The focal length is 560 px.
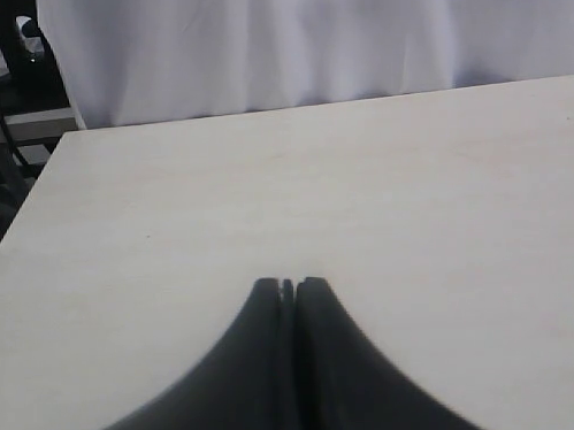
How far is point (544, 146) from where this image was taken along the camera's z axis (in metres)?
0.552

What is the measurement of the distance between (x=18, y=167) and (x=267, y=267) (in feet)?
2.249

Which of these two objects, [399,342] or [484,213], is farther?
[484,213]

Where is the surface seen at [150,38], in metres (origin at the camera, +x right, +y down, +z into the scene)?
(-0.155, -0.200, 0.640)

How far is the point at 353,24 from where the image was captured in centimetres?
63.3

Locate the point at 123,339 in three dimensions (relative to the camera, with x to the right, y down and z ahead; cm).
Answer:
(-11.3, 8.6, 40.1)

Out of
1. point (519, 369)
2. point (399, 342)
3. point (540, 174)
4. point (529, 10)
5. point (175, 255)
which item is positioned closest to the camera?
point (519, 369)

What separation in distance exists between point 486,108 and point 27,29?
0.758 m

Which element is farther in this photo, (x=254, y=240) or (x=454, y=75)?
(x=454, y=75)

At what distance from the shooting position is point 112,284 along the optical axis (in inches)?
17.79

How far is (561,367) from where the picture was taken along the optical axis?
34.1 cm

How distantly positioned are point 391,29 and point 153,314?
1.376 ft

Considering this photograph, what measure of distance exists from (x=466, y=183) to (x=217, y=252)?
9.15 inches

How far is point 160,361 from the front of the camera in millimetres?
380

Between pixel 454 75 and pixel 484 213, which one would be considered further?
pixel 454 75

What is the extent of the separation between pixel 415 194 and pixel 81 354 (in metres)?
0.301

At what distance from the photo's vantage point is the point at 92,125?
2.325 feet

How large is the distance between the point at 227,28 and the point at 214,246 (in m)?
0.279

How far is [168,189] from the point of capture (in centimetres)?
56.2

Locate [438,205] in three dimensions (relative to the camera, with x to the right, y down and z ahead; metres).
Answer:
(0.132, -0.009, 0.489)

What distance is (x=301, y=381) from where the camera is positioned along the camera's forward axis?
98 millimetres

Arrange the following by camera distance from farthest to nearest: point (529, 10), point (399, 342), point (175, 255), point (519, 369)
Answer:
point (529, 10) > point (175, 255) > point (399, 342) > point (519, 369)

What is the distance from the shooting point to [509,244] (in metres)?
0.437
